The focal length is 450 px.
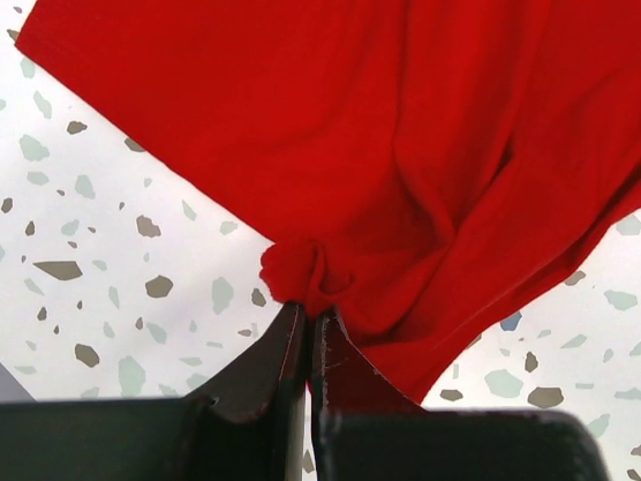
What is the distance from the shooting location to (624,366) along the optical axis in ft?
0.863

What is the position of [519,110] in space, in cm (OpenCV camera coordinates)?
(10.7, -7.0, 23.5)

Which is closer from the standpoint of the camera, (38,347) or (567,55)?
(567,55)

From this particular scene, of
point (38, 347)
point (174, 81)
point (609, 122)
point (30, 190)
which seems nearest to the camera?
point (609, 122)

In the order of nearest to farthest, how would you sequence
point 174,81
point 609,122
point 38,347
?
point 609,122, point 174,81, point 38,347

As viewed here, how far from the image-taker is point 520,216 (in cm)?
24.2

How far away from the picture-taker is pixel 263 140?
0.258m

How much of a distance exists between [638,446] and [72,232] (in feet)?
1.253

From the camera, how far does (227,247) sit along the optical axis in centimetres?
27.7

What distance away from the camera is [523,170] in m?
0.241

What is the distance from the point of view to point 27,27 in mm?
255

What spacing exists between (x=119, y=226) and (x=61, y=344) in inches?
3.82

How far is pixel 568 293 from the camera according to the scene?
257 millimetres

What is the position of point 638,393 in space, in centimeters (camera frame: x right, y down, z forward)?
(19.4, 9.4, 26.6)

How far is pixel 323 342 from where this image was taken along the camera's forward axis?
10.3 centimetres

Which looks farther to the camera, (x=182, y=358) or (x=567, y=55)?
(x=182, y=358)

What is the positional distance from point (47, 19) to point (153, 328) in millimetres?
192

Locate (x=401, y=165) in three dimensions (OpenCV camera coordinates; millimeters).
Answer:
(45, -41, 246)

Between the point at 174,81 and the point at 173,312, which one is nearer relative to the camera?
the point at 174,81

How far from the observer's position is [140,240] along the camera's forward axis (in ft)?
0.930

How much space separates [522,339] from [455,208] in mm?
92

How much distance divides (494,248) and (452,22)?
0.396 ft

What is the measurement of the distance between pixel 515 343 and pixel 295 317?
7.76 inches
